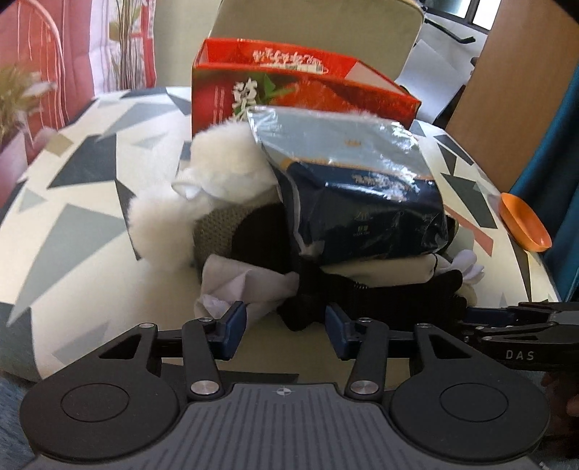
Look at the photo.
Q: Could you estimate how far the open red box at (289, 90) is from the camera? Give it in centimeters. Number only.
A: 27.8
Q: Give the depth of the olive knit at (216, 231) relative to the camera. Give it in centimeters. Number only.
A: 19.7
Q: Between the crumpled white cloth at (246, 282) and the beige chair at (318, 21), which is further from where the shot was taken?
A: beige chair
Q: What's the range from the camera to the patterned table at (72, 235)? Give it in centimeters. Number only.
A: 21.9
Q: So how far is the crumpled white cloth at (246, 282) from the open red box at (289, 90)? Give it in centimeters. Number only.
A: 22.9
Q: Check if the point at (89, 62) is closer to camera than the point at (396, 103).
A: nope
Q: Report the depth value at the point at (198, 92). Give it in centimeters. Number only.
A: 25.8
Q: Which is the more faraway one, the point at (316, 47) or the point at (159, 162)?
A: point at (316, 47)
